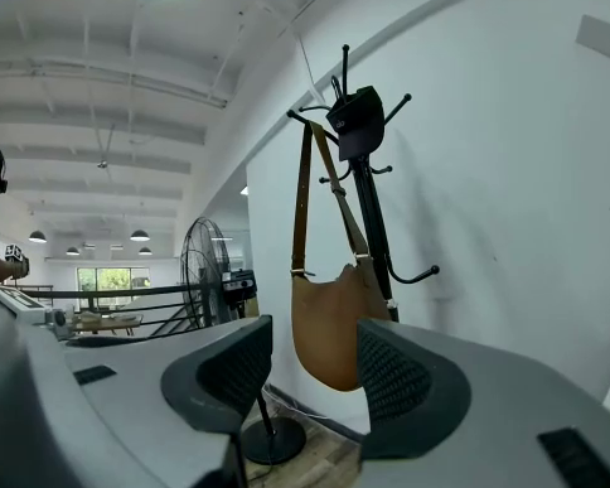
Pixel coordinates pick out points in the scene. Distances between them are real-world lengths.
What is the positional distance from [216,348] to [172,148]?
4.384 metres

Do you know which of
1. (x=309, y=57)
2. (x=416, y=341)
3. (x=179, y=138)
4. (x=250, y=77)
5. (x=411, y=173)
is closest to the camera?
(x=416, y=341)

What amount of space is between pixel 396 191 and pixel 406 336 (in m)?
0.748

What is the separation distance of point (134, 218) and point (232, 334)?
6720 mm

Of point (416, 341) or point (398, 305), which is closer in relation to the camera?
point (416, 341)

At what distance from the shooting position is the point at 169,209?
16.116ft

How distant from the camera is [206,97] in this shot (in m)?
2.024

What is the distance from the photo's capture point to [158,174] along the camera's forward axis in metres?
3.626

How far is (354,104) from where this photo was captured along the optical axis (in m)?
0.347

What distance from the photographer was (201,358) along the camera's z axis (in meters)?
0.065

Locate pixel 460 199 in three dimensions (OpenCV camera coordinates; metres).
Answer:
(0.532, -0.139, 0.528)

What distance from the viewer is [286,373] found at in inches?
50.91

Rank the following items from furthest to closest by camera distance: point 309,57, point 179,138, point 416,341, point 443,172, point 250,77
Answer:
point 179,138 → point 250,77 → point 309,57 → point 443,172 → point 416,341

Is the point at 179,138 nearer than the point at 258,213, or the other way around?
the point at 258,213

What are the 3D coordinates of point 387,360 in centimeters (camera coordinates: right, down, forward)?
(3.8, 5.5, 7.9)

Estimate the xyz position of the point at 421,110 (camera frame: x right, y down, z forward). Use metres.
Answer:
(0.477, -0.533, 0.585)

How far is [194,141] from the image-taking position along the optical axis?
301.1 centimetres

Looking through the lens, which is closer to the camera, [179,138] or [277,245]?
[277,245]

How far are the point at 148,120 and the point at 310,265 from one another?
12.347 feet

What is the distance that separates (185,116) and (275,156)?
2623 millimetres

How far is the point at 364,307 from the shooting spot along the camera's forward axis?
28.6 cm

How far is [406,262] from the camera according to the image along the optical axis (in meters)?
0.686

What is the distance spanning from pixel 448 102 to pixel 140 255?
25.221ft
